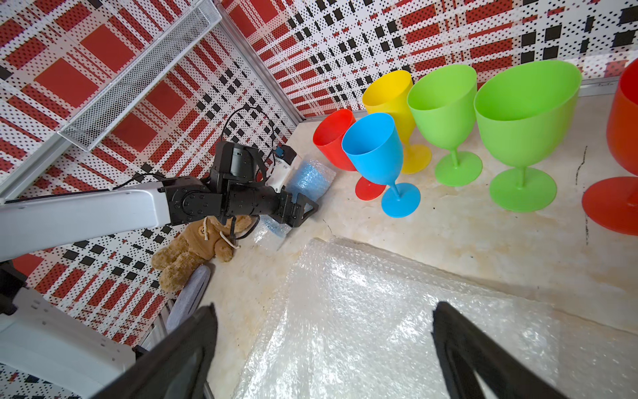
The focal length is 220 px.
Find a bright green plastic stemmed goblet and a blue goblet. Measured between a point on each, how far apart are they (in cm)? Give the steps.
Bright green plastic stemmed goblet: pixel (442, 94), depth ~ 33.6 cm
Blue goblet: pixel (384, 151), depth ~ 31.2 cm
Gap in the image plane ~ 12.6 cm
Depth gap = 33.6 - 31.2 = 2.4 cm
Total distance = sqrt(gap in the image plane**2 + depth gap**2) = sqrt(12.6**2 + 2.4**2) = 12.8 cm
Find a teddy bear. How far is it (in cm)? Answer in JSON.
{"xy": [200, 244], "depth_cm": 63.8}
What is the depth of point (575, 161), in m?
0.316
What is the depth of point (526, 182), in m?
0.332
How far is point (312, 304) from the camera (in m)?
0.388
